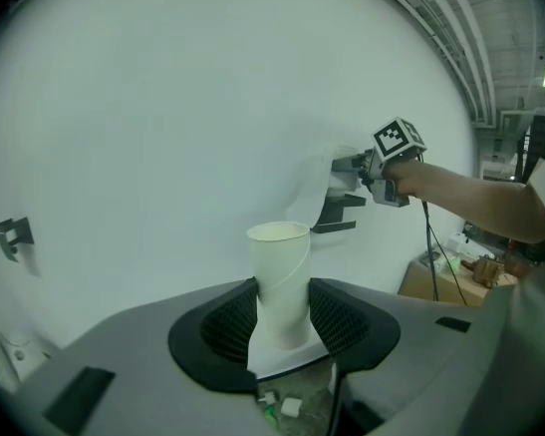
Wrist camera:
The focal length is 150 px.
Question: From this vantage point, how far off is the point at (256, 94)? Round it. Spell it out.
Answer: Twenty-nine centimetres.

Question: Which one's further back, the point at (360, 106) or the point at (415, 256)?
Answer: The point at (415, 256).

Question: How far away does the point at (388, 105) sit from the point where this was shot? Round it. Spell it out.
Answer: Forty-one centimetres.

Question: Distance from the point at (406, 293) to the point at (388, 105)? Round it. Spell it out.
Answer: One hundred eighteen centimetres.

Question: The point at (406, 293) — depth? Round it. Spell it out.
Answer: Seventy-eight centimetres.

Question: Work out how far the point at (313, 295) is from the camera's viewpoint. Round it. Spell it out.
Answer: Nine centimetres.

